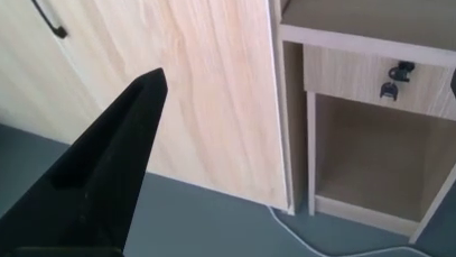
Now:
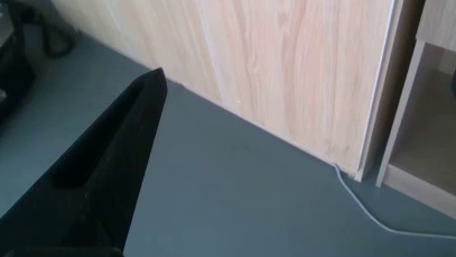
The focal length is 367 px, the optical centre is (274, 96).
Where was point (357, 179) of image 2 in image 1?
[291, 213]
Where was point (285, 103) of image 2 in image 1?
[200, 159]
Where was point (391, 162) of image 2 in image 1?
[317, 193]
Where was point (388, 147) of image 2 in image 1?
[310, 182]
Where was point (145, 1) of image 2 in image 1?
[26, 80]
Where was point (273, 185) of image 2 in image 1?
[208, 239]
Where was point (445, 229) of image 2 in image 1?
[380, 243]
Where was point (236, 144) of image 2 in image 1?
[163, 203]
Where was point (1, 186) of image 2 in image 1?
out of view
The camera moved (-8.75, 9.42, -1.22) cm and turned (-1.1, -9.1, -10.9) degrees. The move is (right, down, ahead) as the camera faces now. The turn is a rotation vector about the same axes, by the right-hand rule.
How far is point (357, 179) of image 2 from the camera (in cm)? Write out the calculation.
In image 1: (291, 213)
Lens distortion: small
With the camera's turn undone = (291, 213) rotated by (1.1, 9.1, 10.9) degrees = (327, 214)
Shift in y = 214 - 179 = 35 px
Pixels from centre = 214 - 96 = 118 px
Depth = (focal length × move down - pixels from centre × move ahead) / shift = (367 × 9.42 - 118 × (-1.22)) / 35 = (3457.14 - (-143.96)) / 35 = 3601.1 / 35 = 102.9 cm
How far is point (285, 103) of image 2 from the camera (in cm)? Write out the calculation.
In image 1: (200, 159)
Lens distortion: small
With the camera's turn undone = (200, 159) rotated by (1.1, 9.1, 10.9) degrees = (249, 141)
Shift in y = 141 - 103 = 38 px
Pixels from centre = 141 - 96 = 45 px
Depth = (focal length × move down - pixels from centre × move ahead) / shift = (367 × 9.42 - 45 × (-1.22)) / 38 = (3457.14 - (-54.9)) / 38 = 3512.04 / 38 = 92.4 cm
